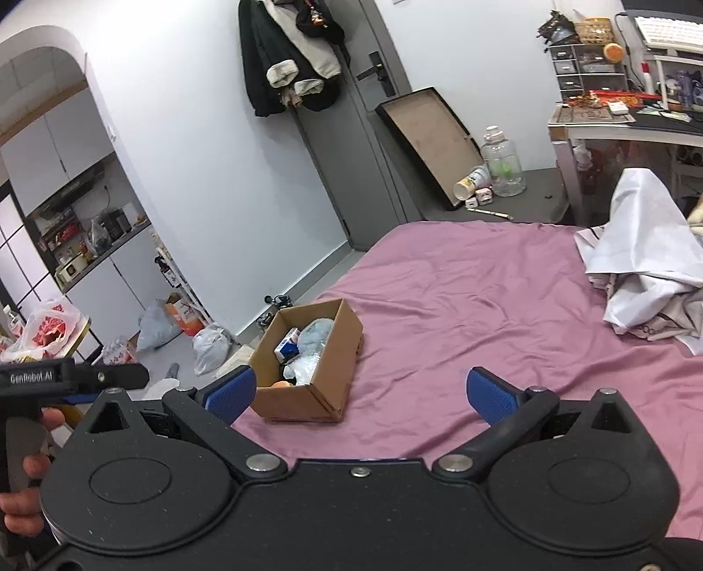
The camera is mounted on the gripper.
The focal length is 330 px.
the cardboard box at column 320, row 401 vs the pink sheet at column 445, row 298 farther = the pink sheet
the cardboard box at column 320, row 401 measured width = 7.4 inches
